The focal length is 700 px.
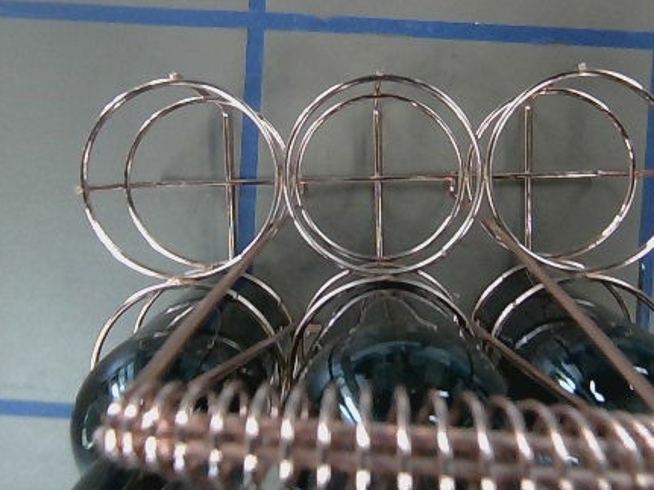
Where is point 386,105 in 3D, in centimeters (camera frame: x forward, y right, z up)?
(40.7, 3.5, 8.2)

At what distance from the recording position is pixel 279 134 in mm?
411

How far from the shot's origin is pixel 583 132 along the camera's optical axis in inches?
15.82

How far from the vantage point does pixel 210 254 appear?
422 millimetres

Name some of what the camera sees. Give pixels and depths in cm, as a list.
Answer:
- coiled handle [401,446]: 10.7 cm

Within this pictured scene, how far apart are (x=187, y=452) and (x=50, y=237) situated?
357 millimetres

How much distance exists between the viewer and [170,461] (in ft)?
0.342

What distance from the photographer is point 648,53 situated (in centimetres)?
39.6

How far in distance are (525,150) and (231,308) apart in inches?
7.59

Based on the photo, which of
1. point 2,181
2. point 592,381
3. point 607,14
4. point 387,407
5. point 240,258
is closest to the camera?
point 387,407

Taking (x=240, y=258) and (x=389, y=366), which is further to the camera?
(x=240, y=258)

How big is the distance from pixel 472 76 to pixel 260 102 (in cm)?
12.5

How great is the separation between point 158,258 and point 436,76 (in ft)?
0.643

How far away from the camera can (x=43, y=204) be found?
1.397 feet

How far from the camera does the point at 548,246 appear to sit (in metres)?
0.407

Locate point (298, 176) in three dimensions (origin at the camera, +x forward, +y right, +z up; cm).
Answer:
(40.5, -1.6, 3.9)

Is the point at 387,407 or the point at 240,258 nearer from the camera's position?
the point at 387,407

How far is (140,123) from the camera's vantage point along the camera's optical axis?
419 millimetres
